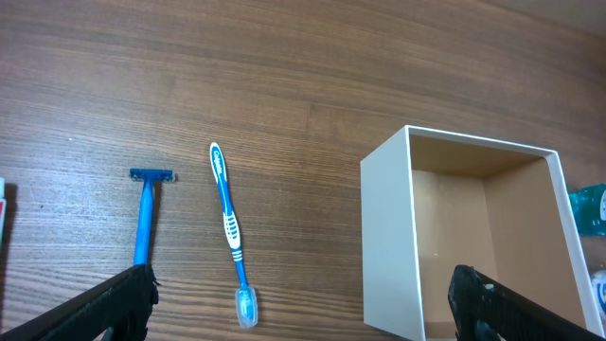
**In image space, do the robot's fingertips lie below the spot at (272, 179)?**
Yes.

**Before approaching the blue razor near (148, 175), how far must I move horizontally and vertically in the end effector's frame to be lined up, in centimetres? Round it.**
Move 15 cm to the left and 6 cm down.

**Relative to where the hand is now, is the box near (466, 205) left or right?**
Right for the box near (466, 205).

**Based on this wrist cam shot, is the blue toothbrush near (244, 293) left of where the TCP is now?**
yes

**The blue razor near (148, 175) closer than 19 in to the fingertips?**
yes

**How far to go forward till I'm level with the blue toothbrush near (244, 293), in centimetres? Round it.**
The blue toothbrush near (244, 293) is 14 cm ahead.

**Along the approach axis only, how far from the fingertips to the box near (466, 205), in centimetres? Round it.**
27 cm or so.

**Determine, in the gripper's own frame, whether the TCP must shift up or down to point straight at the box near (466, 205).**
To aim directly at the box near (466, 205), the end effector must shift, in its own frame, down.

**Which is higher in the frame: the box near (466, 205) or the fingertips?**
The box near (466, 205) is higher in the frame.

